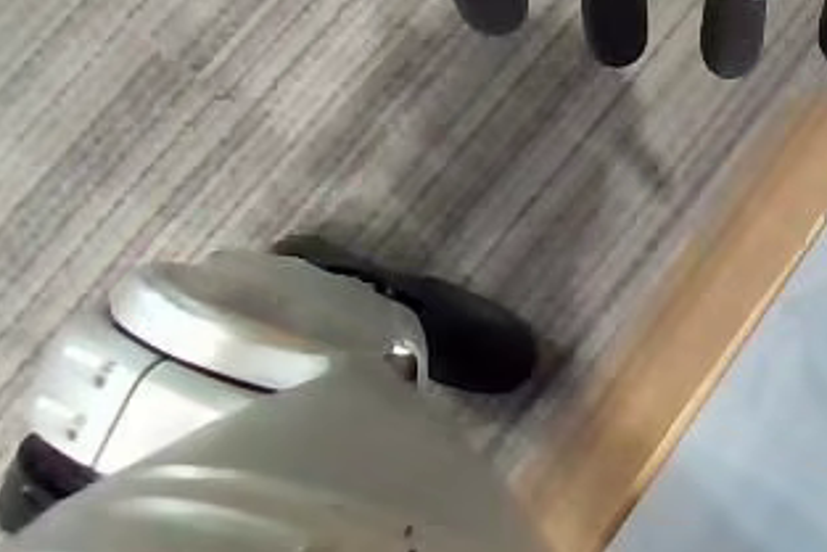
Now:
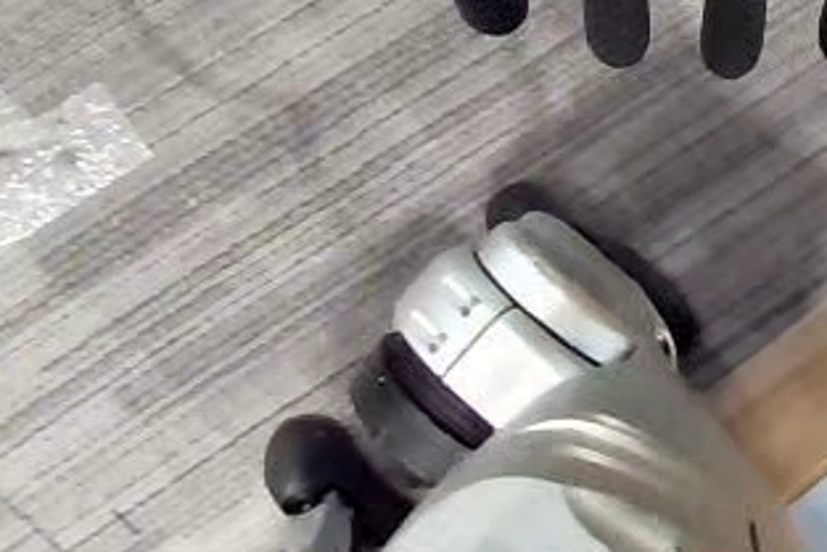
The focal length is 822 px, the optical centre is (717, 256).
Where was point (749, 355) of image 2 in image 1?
[606, 339]
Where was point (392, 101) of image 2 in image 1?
[109, 193]
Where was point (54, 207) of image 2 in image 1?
out of view
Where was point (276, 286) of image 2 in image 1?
hidden
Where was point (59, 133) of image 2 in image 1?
out of view
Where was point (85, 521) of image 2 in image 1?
out of view
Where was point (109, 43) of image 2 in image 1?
out of view
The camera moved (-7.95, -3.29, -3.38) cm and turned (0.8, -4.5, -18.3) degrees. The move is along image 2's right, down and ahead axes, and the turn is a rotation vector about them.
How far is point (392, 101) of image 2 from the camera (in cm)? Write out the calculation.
In image 1: (109, 193)
Lens distortion: small
Corrected for the turn = (109, 193) rotated by (-0.8, 4.5, 18.3) degrees = (249, 39)
Disparity in x = 249 - 392 = -143 px
Pixels from centre = 249 - 717 = -468 px
Depth = (focal length * move right - pixels from centre * move ahead) / disparity = (822 * (-7.95) - (-468) * (-3.38)) / (-143) = (-6534.9 - 1581.84) / (-143) = -8116.74 / (-143) = 56.8 cm
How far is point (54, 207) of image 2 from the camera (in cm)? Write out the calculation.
In image 1: out of view, so can't triangulate
Depth ≈ 55.5 cm
